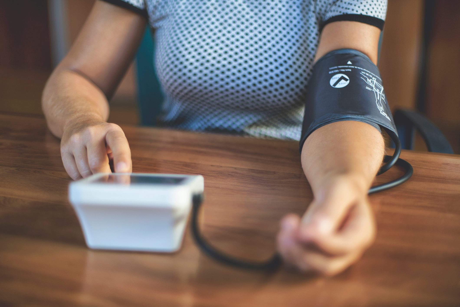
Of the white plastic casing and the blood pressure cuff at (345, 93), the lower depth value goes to the white plastic casing.
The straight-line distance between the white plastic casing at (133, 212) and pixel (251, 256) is 122 mm.
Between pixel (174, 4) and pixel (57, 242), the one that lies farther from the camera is pixel (174, 4).
